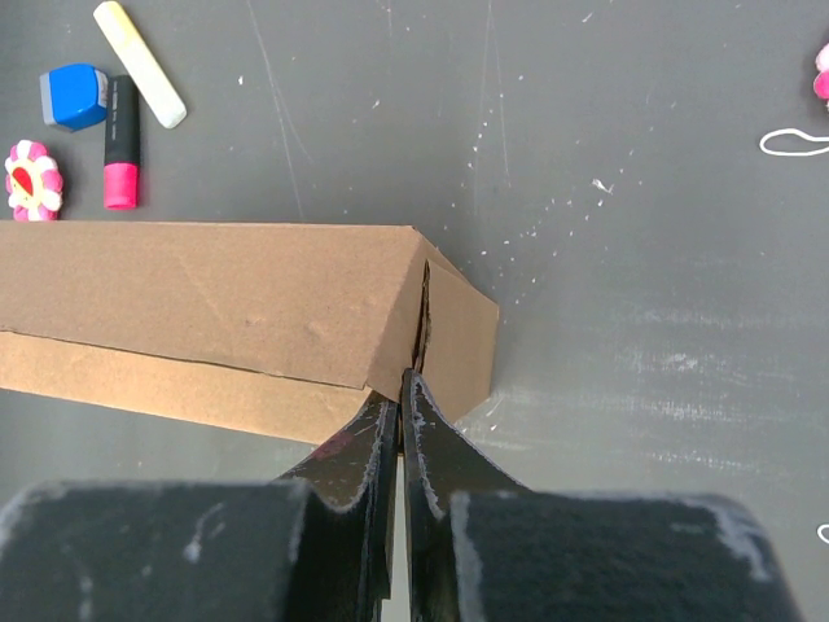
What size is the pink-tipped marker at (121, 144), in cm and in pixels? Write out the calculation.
Actual span ≈ 10.8 cm
Endpoints: (121, 75), (121, 209)
Span in the image = 209 − 75 = 134 px
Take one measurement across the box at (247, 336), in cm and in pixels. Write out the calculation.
Actual span ≈ 6.9 cm
Endpoints: (246, 431), (250, 225)
Span in the image = √((250 − 246)² + (431 − 225)²) = 206 px
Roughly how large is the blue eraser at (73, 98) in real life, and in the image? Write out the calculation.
Actual span ≈ 4.9 cm
Endpoints: (73, 65), (73, 130)
Span in the image = 130 − 65 = 65 px
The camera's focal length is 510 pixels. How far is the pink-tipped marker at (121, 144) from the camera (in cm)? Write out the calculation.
Depth = focal length × actual span ÷ span in the image = 510 × 10.8 ÷ 134 = 41.1 cm
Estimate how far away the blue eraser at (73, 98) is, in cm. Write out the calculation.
Depth = focal length × actual span ÷ span in the image = 510 × 4.9 ÷ 65 = 38.4 cm
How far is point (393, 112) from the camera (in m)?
0.347
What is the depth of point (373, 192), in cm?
35.0
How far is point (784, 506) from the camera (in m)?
0.279
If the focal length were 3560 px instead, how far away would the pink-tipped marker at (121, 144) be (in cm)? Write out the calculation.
Depth = focal length × actual span ÷ span in the image = 3560 × 10.8 ÷ 134 = 286.9 cm
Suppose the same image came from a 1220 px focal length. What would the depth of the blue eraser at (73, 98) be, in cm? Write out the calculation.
Depth = focal length × actual span ÷ span in the image = 1220 × 4.9 ÷ 65 = 92.0 cm
